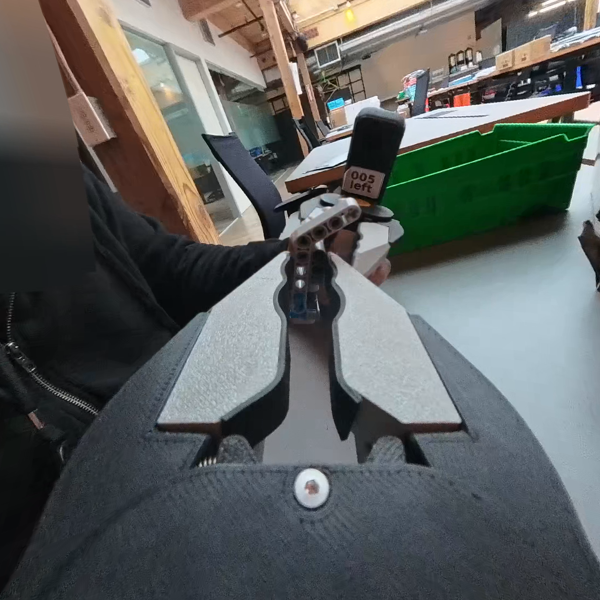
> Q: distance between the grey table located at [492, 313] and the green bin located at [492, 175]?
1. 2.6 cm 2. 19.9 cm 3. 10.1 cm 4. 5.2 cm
2
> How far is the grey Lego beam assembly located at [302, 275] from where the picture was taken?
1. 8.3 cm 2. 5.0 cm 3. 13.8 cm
3
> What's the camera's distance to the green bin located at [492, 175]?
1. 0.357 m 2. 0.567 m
1
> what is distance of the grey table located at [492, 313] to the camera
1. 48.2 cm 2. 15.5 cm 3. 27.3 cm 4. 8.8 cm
3
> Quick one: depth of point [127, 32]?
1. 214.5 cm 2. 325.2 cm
2
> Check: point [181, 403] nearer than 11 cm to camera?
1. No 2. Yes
2
